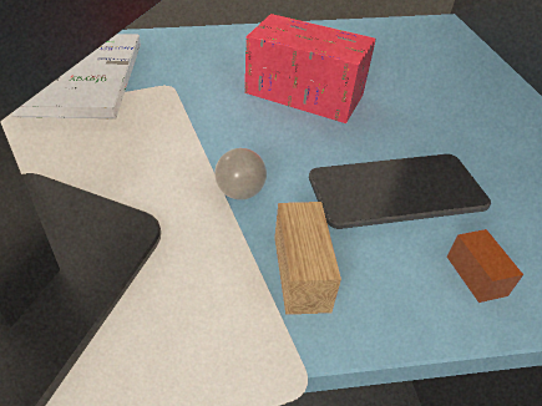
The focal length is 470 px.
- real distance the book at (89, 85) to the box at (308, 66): 0.258m
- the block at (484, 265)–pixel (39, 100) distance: 0.473m
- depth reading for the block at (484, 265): 0.379m
